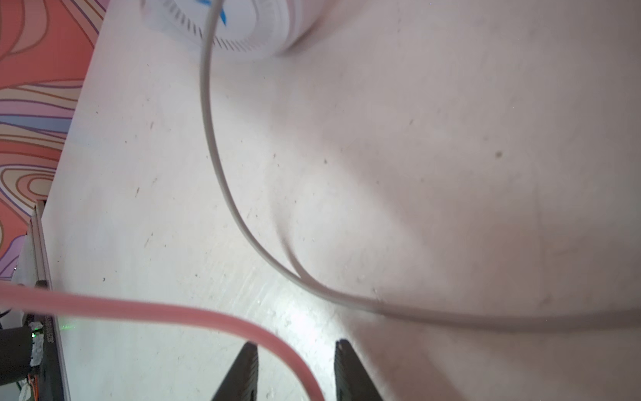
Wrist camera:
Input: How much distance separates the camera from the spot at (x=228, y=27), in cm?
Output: approx. 12.8cm
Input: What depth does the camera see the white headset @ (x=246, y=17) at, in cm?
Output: approx. 12.1cm
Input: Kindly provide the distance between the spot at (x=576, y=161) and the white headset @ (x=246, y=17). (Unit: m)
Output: approx. 0.137m
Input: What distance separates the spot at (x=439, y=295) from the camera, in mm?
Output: approx. 100mm
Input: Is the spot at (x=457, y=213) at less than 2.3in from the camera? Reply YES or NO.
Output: NO
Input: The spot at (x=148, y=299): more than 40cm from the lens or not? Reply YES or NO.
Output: NO
